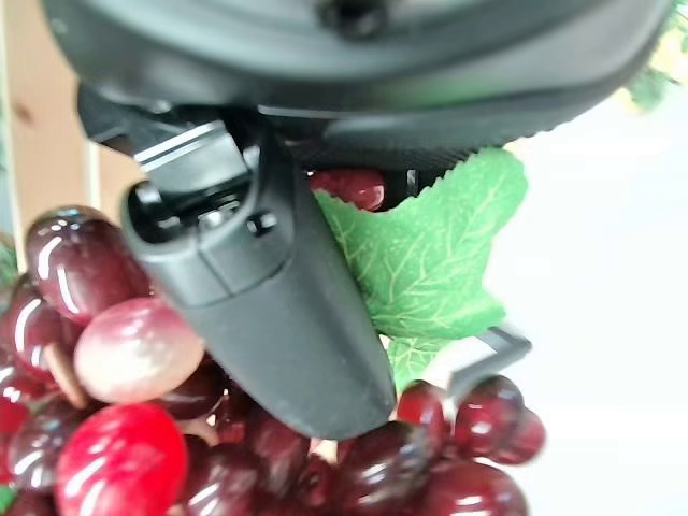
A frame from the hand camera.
Which of the spot at <44, 316> and the spot at <192, 55> is the camera farther from?
the spot at <44, 316>
How far away does the spot at <102, 433> sit from the point where this was shot?
6.8 centimeters
does the spot at <302, 439> exceed 20 centimeters in distance from the camera
no
